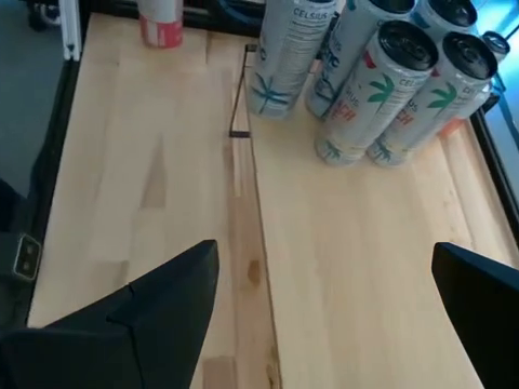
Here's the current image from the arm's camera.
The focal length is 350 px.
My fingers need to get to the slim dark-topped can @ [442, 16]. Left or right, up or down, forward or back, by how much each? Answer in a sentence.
That's 4.6 inches to the right, 3.8 inches up and 10.1 inches forward.
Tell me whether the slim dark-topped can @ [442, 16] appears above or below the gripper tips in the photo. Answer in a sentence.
The slim dark-topped can @ [442, 16] appears above the gripper tips in the photo.
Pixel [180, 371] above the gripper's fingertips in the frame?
No.
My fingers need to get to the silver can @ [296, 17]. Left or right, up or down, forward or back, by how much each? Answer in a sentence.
That's 0.6 inches to the left, 3.5 inches up and 8.6 inches forward.
